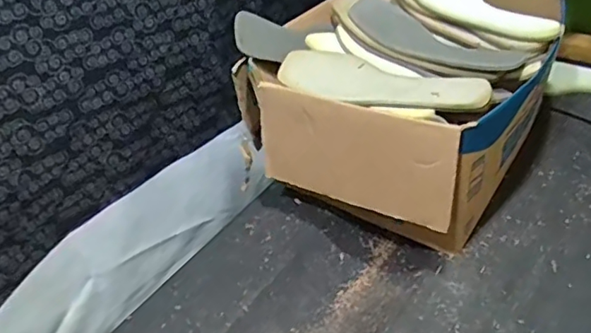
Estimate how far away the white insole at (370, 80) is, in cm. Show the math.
Endpoints: (279, 67), (488, 104)
True span ≈ 23.3 cm
Span in the image = √((488 - 279)² + (104 - 67)²) = 212 px
Focal length ≈ 560 px
Distance = focal length × true span / span in the image = 560 × 23.3 / 212 = 61.5 cm
